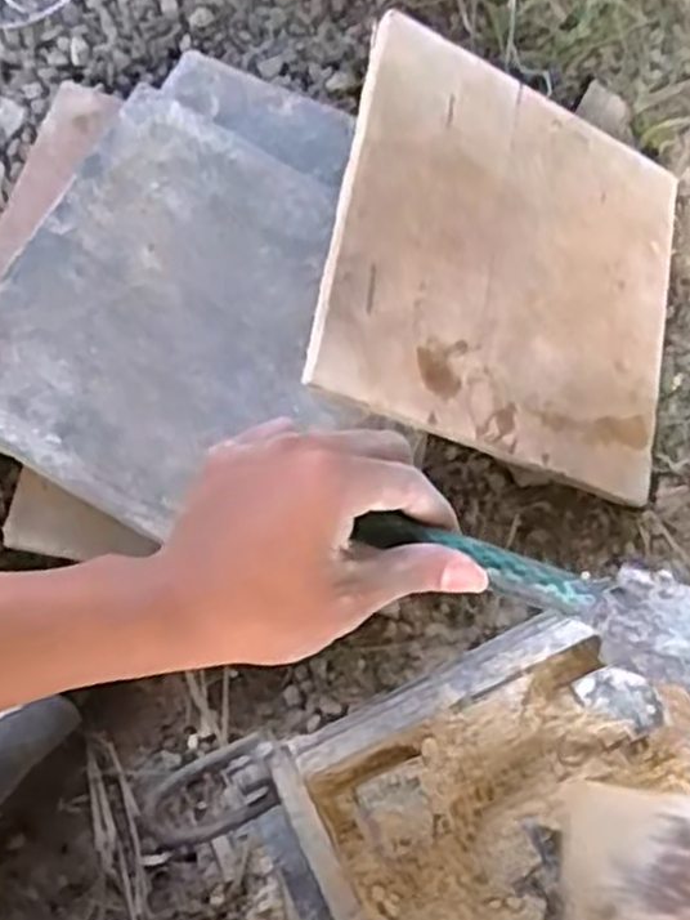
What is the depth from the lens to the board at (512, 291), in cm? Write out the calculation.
Edge pixels: (387, 13), (643, 504)
Real size across the line of sight ≈ 34.4 cm
Apparent size = √((643 - 387)² + (504 - 13)²) = 554 px
Focal length ≈ 970 px
Distance from the camera = focal length × real size / apparent size = 970 × 34.4 / 554 = 60.2 cm
